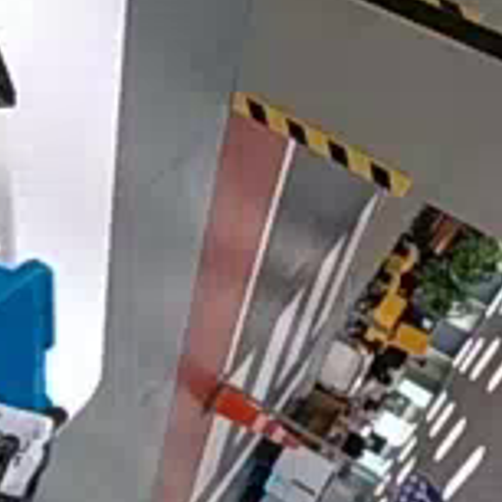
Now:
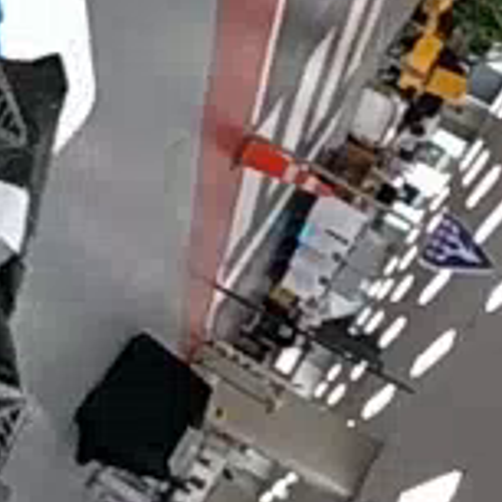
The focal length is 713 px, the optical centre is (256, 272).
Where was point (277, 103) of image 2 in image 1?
[249, 353]
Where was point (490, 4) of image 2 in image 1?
[448, 268]
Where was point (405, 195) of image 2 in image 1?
[372, 444]
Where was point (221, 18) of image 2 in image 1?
[201, 278]
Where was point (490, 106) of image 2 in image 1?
[453, 360]
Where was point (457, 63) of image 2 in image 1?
[420, 320]
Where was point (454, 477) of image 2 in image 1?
out of view
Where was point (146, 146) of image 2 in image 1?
[121, 393]
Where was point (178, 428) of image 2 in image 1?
out of view
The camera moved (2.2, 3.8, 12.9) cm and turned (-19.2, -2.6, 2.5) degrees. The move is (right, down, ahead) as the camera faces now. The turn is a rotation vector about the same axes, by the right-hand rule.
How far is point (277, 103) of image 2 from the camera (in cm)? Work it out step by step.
Match in image 1: (249, 353)
Lens distortion: small
With the camera's turn undone = (249, 353) rotated by (19.2, 2.6, -2.5) degrees = (280, 111)
Parallax in y = 111 - 103 = 8 px, too small to triangulate
Depth: about 546.3 cm
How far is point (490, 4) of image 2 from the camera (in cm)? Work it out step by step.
Match in image 1: (448, 268)
Lens distortion: small
With the camera's turn undone = (448, 268) rotated by (19.2, 2.6, -2.5) degrees = (491, 7)
Parallax in y = 7 - 4 = 3 px, too small to triangulate
Depth: about 1017.7 cm
